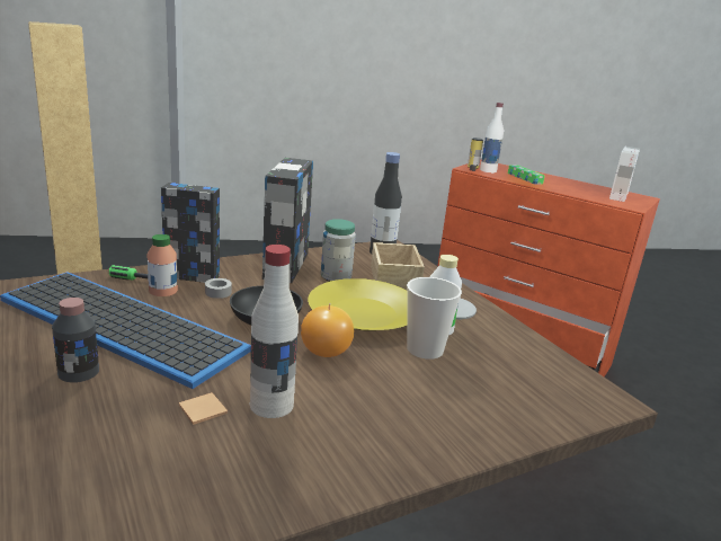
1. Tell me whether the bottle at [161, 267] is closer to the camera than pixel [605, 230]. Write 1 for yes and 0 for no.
1
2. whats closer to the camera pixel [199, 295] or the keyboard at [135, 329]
keyboard at [135, 329]
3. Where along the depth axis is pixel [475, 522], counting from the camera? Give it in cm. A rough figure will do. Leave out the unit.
192
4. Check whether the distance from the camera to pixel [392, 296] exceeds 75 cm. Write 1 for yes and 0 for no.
1
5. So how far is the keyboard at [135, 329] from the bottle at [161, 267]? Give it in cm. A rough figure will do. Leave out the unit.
16
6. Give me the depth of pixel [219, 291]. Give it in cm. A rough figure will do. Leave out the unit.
112
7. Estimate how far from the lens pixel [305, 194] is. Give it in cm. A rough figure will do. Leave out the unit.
124
